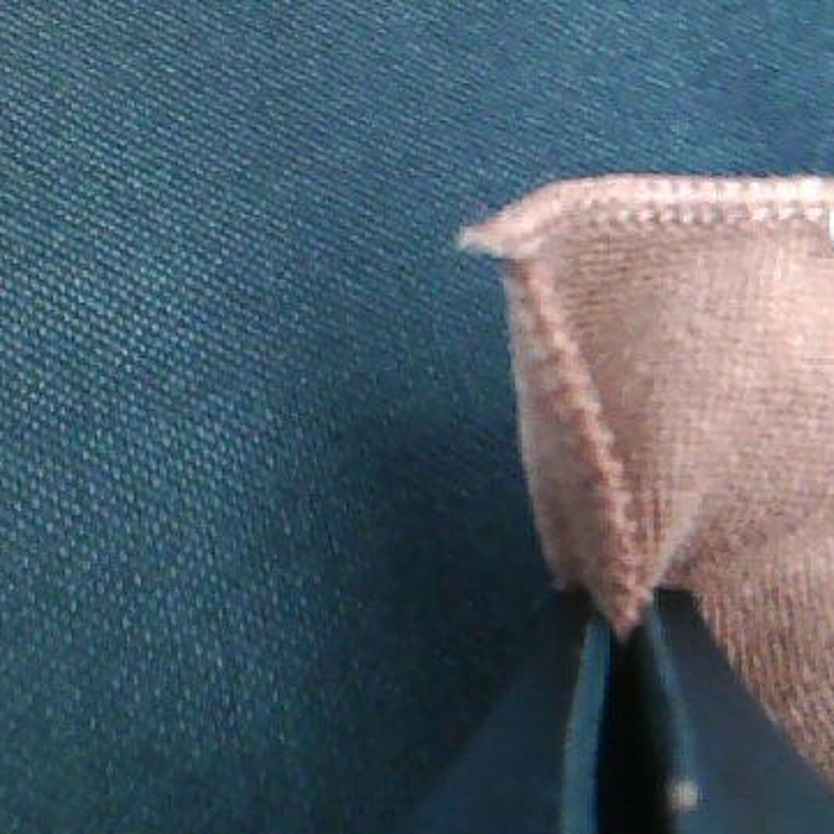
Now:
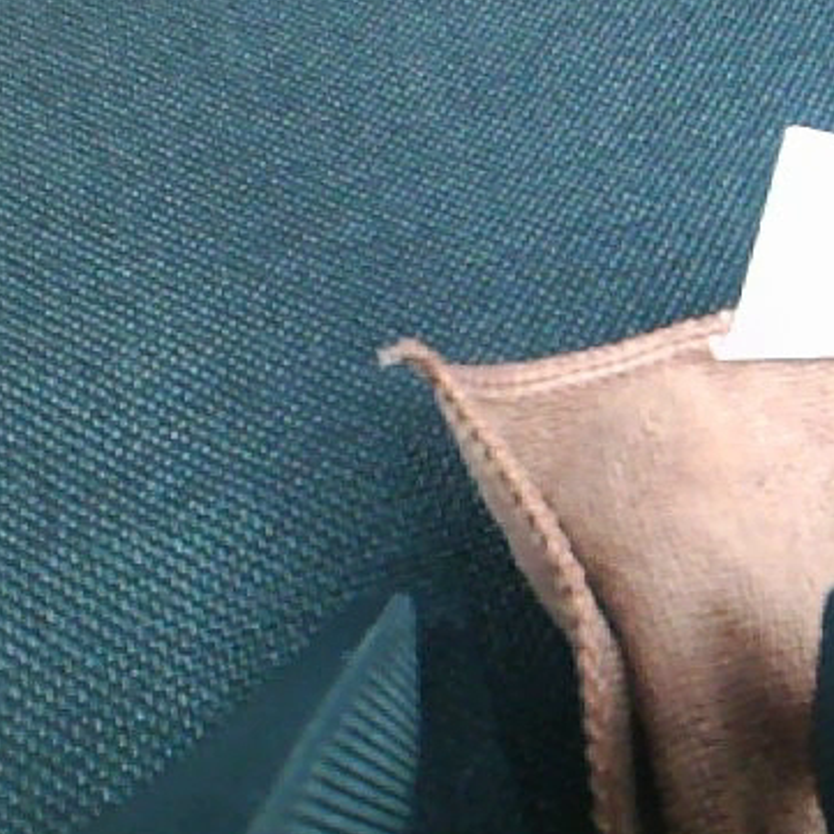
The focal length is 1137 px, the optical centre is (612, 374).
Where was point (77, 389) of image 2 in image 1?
[101, 290]
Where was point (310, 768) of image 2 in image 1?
on the gripper
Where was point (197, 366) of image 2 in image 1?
[208, 274]
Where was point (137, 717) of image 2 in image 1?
[170, 574]
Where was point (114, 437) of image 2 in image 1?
[137, 335]
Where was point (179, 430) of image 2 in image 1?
[194, 331]
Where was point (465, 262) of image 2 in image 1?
[446, 190]
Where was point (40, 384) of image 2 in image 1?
[67, 284]
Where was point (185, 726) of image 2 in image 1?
[211, 583]
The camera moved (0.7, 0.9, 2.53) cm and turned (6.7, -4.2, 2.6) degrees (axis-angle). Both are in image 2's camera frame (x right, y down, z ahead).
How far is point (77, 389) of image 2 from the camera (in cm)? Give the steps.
Match in image 1: (101, 290)
Lens distortion: small
Corrected for the turn = (101, 290) rotated by (-6.7, 4.2, -2.6) degrees = (198, 444)
Shift in x = 198 − 77 = 121 px
Pixels from centre = 198 − 612 = -414 px
Depth = (focal length × move right − pixels from centre × move ahead) / shift = (1137 × 0.7 − (-414) × 2.53) / 121 = (795.9 − (-1047.42)) / 121 = 1843.32 / 121 = 15.2 cm
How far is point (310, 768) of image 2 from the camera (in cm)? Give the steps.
Match in image 1: it moves with the camera, so can't triangulate
Depth by eye ≈ 8.4 cm
